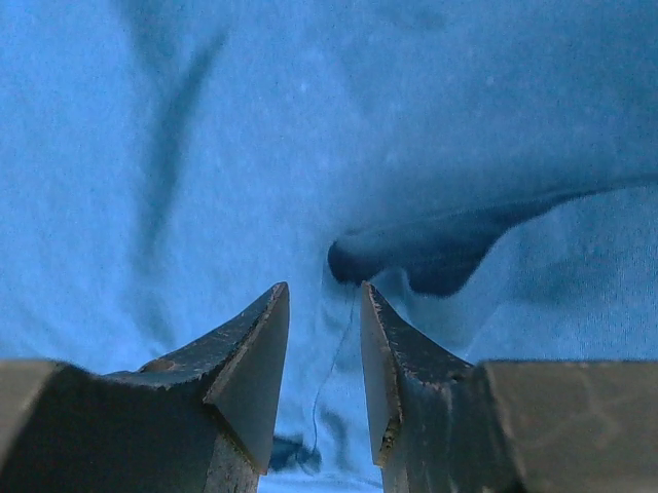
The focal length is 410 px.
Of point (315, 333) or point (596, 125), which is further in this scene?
point (315, 333)

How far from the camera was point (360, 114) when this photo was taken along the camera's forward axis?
0.481 ft

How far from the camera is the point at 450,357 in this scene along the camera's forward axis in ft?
0.270

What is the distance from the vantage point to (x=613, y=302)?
153mm

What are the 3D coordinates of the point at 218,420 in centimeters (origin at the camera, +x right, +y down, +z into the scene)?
(-2.0, 3.0, 6.8)

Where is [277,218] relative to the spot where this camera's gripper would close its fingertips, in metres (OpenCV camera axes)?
(-0.019, -0.029, 0.017)

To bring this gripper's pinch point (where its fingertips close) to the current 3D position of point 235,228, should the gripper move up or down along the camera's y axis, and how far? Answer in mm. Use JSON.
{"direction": "up", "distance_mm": 25}

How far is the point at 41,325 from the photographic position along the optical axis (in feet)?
0.697

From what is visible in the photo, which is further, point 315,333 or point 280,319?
point 315,333

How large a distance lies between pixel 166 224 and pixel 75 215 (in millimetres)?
43

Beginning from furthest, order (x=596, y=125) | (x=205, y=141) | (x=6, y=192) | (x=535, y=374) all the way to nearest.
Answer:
(x=6, y=192) → (x=205, y=141) → (x=596, y=125) → (x=535, y=374)

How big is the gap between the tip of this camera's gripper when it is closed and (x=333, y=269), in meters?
0.019

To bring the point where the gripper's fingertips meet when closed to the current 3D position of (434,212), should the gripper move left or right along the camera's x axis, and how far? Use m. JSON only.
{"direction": "right", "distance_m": 0.042}

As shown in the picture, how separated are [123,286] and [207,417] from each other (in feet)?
0.489

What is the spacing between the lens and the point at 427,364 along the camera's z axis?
78mm

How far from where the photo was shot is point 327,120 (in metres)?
0.148

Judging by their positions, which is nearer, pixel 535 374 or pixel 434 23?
pixel 535 374

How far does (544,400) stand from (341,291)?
13.7 cm

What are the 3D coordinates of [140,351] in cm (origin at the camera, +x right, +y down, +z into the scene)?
(-10.1, 5.5, 20.7)

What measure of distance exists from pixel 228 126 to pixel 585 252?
14.2 centimetres

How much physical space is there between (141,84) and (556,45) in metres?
0.146

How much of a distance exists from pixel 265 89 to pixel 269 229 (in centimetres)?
5.5

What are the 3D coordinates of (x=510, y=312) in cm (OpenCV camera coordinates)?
(7.0, 2.8, 16.2)

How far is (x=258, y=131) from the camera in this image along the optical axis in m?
0.155

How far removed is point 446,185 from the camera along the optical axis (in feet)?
0.488

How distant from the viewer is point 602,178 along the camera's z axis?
0.450ft

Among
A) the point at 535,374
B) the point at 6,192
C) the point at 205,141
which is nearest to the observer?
the point at 535,374
